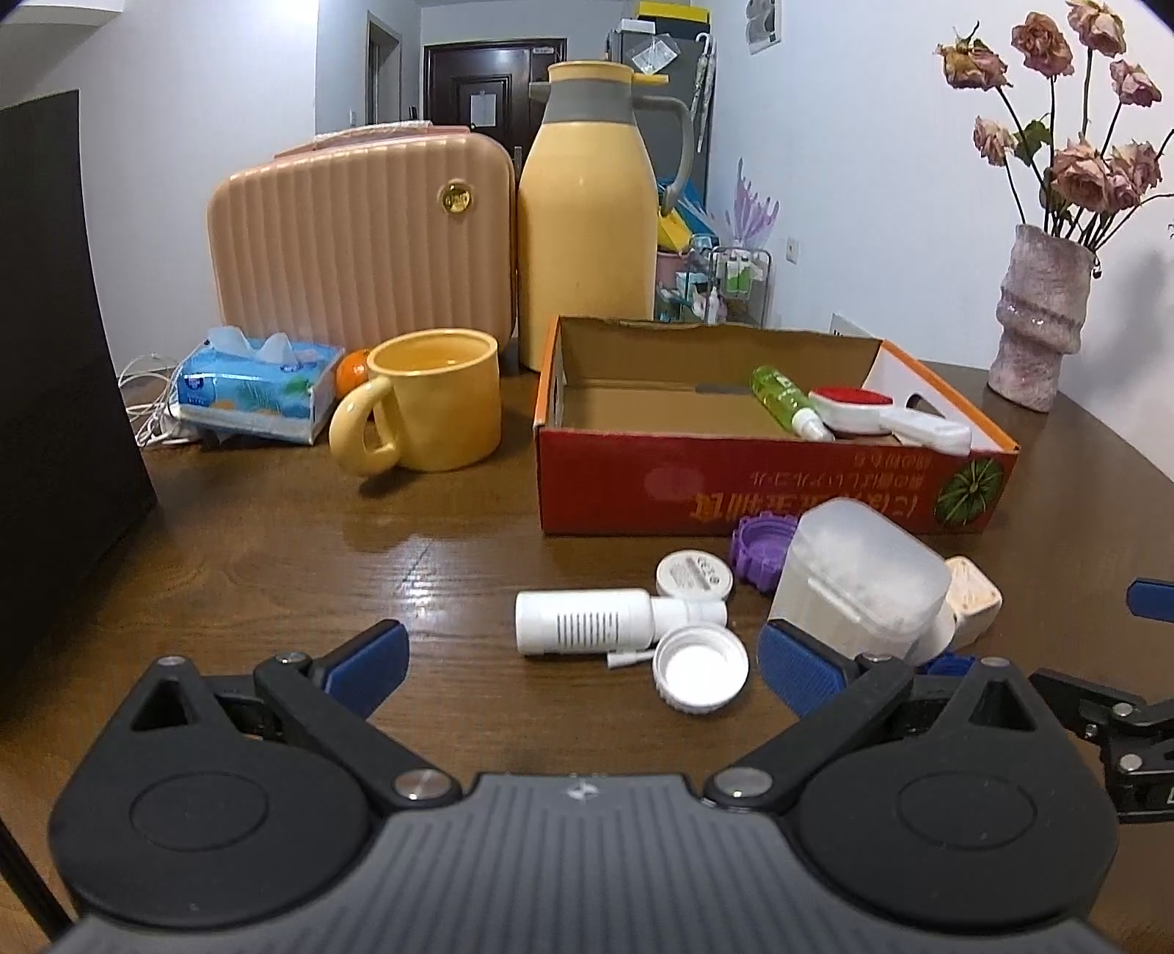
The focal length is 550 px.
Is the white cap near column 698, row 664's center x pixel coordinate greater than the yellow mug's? yes
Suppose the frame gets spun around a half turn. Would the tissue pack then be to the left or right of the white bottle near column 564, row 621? right
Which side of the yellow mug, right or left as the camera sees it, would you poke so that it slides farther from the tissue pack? left
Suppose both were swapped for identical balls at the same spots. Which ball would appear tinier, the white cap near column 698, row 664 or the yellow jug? the yellow jug
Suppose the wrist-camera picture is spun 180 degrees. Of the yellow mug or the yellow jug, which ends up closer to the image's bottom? the yellow jug
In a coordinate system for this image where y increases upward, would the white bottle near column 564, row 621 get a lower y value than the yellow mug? yes
